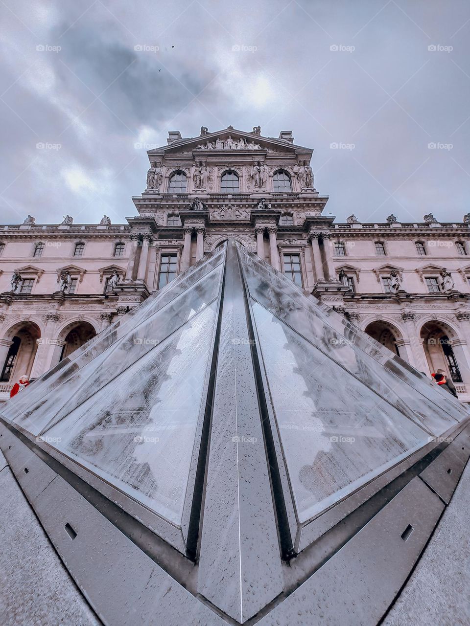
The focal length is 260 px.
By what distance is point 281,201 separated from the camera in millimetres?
16578

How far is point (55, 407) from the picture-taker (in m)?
2.07

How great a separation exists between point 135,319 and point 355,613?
301 cm

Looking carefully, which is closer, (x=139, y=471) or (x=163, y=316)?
(x=139, y=471)

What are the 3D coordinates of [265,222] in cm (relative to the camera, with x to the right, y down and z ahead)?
(175, -528, 1509)

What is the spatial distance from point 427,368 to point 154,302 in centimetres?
1781

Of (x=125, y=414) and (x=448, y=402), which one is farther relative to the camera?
(x=448, y=402)

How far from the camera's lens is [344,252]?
19.9m

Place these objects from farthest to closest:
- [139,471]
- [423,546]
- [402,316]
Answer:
[402,316], [139,471], [423,546]

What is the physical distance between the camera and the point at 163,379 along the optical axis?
63.2 inches

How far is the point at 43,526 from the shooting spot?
880 millimetres

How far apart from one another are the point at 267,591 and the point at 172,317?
207 centimetres

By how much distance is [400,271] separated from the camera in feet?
62.5

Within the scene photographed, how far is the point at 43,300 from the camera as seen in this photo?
16.2 meters

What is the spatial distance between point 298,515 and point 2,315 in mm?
20864

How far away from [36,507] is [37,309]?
19031 millimetres

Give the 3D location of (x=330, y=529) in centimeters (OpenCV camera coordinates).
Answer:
(27, 61, 73)

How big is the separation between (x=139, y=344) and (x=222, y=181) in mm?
18460

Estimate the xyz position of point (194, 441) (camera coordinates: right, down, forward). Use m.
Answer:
(-0.16, 0.51, 1.03)

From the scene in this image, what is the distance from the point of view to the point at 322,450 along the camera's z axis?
1099mm

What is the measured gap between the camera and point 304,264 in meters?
15.2

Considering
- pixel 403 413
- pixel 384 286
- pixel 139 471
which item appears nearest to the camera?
pixel 139 471

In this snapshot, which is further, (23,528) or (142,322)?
(142,322)
